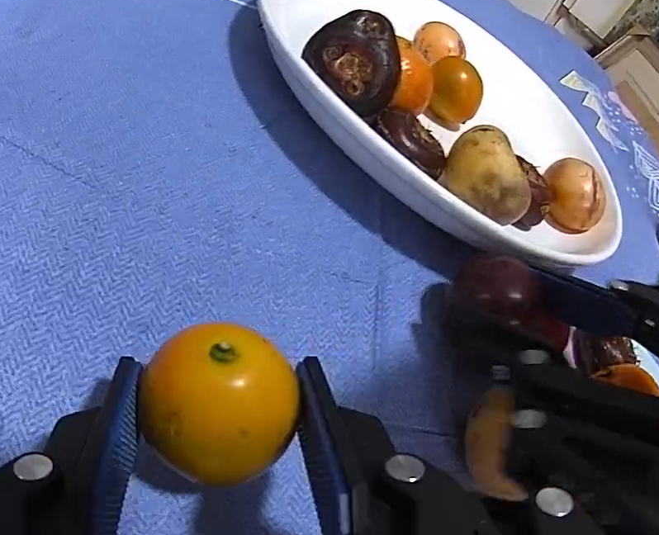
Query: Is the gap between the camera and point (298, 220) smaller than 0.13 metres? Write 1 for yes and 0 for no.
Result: 0
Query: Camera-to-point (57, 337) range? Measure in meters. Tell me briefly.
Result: Close to 0.127 metres.
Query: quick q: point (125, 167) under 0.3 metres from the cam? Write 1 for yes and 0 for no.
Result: 1
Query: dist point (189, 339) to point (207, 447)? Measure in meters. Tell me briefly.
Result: About 0.023 metres, straight-line.
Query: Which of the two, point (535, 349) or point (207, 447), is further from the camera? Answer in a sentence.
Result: Point (535, 349) is further away.
